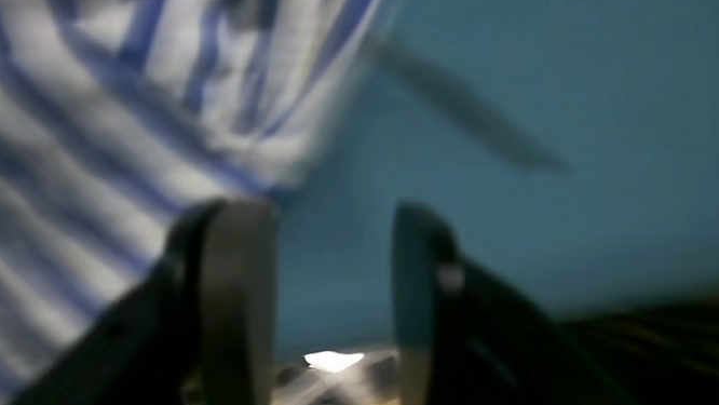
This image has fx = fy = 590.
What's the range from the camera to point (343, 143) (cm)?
Roughly 18 centimeters.
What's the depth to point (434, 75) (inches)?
Roughly 7 inches.
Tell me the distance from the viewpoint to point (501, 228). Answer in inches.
Roughly 7 inches.
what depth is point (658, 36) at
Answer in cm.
Roughly 20 centimeters.
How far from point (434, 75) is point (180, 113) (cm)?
Roughly 8 centimeters.
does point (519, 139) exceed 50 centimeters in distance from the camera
Nope.
